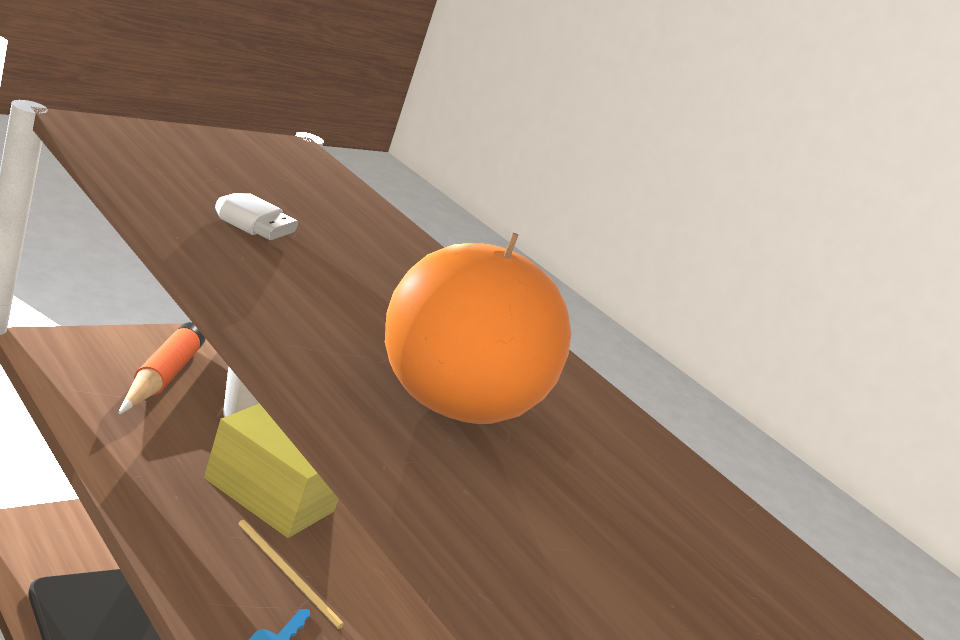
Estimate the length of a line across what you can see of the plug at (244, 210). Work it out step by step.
Real size ≈ 3.8 cm
Edges: (219, 198), (289, 233)
Size in pixels = sqrt((289 - 219)^2 + (233 - 198)^2) = 78 px
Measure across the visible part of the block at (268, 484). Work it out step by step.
Real size ≈ 7.1 cm
Edges: (219, 425), (304, 527)
Size in pixels = sqrt((304 - 219)^2 + (527 - 425)^2) = 133 px
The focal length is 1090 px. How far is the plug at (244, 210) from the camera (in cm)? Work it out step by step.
Distance = focal length * real size / size in pixels = 1090 * 3.8 / 78 = 53.1 cm
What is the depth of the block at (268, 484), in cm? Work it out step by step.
Distance = focal length * real size / size in pixels = 1090 * 7.1 / 133 = 58.2 cm
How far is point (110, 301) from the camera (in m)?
2.809
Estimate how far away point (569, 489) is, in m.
0.426
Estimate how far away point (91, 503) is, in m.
0.546
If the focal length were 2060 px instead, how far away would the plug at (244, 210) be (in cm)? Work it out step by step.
Distance = focal length * real size / size in pixels = 2060 * 3.8 / 78 = 100.4 cm
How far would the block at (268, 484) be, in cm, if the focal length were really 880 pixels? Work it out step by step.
Distance = focal length * real size / size in pixels = 880 * 7.1 / 133 = 47.0 cm
